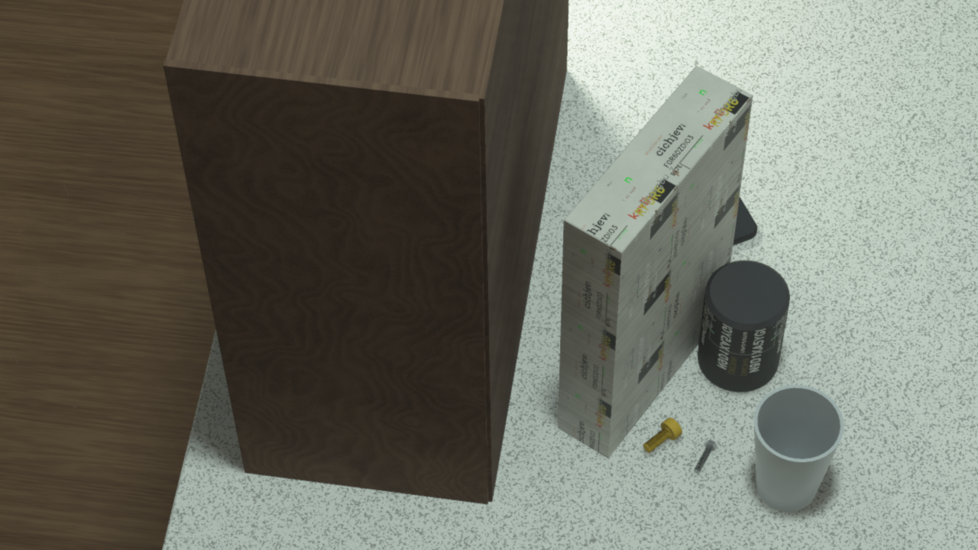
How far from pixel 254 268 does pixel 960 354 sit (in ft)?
2.293

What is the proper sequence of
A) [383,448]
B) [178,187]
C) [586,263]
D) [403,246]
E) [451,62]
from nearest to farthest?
[451,62]
[403,246]
[586,263]
[383,448]
[178,187]

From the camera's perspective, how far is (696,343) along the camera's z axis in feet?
6.790

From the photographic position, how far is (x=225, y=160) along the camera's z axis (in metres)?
1.625

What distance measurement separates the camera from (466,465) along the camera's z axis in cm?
193.5

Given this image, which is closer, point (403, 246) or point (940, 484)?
point (403, 246)

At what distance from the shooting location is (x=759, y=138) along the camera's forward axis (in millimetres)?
2212

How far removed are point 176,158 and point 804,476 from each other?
1.349 m

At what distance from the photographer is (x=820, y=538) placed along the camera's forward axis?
196.4 centimetres

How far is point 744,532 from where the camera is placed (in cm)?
196.8

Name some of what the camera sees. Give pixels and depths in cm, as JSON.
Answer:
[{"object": "bolt", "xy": [705, 454], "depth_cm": 200.4}, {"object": "box", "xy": [648, 258], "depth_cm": 181.5}]

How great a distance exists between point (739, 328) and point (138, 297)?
115.3 cm

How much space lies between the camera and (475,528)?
197.3 cm

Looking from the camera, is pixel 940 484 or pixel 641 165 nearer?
pixel 641 165

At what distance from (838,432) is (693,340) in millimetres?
198

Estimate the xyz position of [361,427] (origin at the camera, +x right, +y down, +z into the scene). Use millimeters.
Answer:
(-107, 128, 1909)

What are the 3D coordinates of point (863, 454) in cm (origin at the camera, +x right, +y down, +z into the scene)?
(33.2, 15.9, 201.0)

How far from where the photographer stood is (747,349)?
1.985 m
